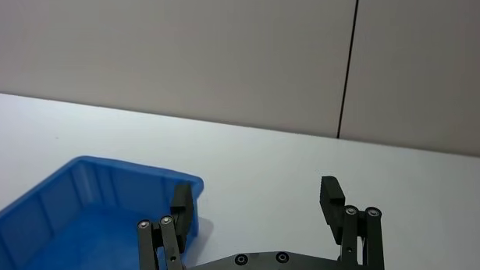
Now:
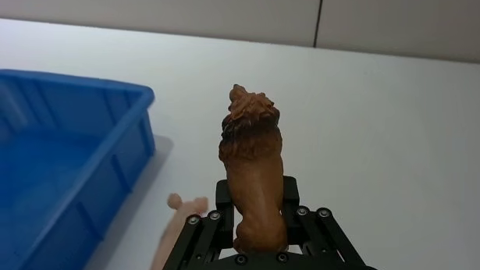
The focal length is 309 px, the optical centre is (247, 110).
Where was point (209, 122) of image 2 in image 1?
[245, 207]
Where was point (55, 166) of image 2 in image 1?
[115, 241]
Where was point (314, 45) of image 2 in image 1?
[338, 136]
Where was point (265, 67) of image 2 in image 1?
[294, 156]
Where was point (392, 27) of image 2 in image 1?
[408, 123]
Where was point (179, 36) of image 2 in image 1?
[218, 124]
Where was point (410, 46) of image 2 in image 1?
[427, 140]
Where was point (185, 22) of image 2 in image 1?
[224, 112]
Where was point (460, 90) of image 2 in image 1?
[477, 184]
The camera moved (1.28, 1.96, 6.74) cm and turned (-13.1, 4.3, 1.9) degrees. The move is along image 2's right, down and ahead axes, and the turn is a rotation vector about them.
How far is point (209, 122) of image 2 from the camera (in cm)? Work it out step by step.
Same point in image 1: (245, 207)
Lens distortion: small
Without the rotation = (245, 207) rotated by (13.1, -4.3, -1.9) degrees = (224, 134)
Shift in x = 224 - 209 = 15 px
Pixels from centre = 224 - 247 = -23 px
Depth = (focal length * move right - pixels from centre * move ahead) / shift = (309 * 1.28 - (-23) * 6.74) / 15 = (395.52 - (-155.02)) / 15 = 550.54 / 15 = 36.7 cm
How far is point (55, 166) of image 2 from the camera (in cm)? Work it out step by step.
Same point in image 1: (115, 241)
Lens distortion: small
Without the rotation = (115, 241) rotated by (13.1, -4.3, -1.9) degrees = (100, 171)
Shift in x = 100 - 55 = 45 px
Pixels from centre = 100 - 247 = -147 px
Depth = (focal length * move right - pixels from centre * move ahead) / shift = (309 * 1.28 - (-147) * 6.74) / 45 = (395.52 - (-990.78)) / 45 = 1386.3 / 45 = 30.8 cm
